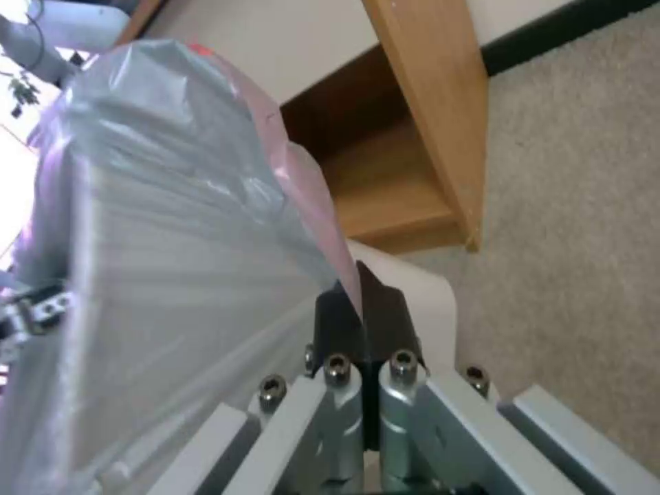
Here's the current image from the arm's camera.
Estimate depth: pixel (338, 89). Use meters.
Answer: Looks like 0.789 m.
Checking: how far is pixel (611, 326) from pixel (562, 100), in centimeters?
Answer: Best guess: 32.4 cm.
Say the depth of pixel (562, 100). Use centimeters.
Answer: I'd say 56.3 cm.
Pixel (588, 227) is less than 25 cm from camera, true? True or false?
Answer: False
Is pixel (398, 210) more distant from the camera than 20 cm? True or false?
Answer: True
